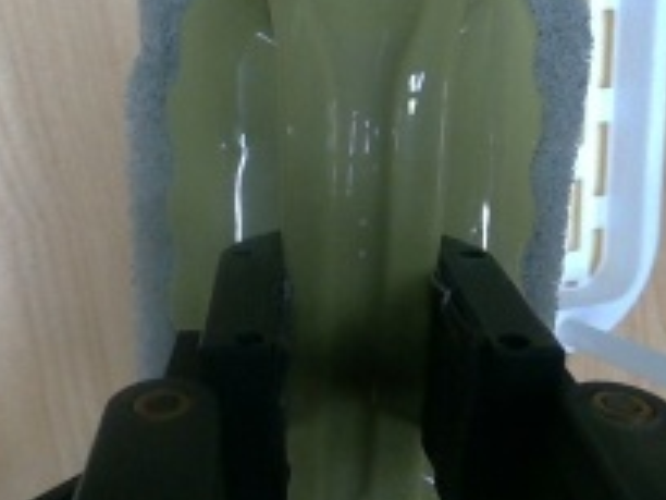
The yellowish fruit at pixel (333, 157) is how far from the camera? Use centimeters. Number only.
yellowish fruit not visible

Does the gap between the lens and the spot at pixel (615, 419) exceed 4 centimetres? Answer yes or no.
yes

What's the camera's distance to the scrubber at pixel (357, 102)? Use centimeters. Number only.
9.1

